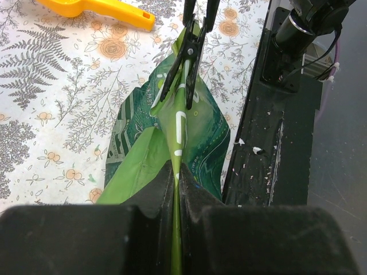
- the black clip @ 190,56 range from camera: 15.9 centimeters
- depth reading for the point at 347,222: 32.2 centimeters
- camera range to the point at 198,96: 17.8 centimeters
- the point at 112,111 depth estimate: 32.8 centimeters
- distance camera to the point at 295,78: 40.1 centimeters
